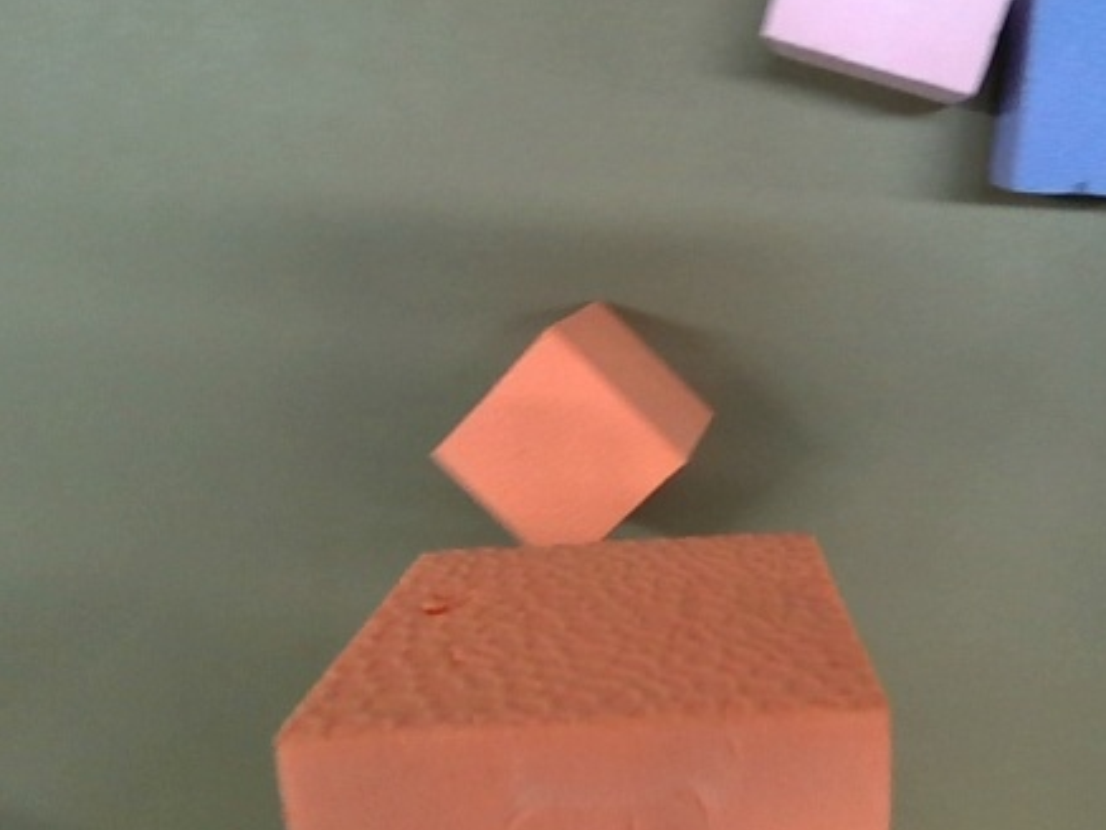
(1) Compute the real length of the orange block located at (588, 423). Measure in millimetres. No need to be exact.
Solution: It's about 79 mm long.
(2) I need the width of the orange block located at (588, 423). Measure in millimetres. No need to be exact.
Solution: 56 mm or so.
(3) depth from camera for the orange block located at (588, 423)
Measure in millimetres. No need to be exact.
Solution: About 302 mm from the camera.
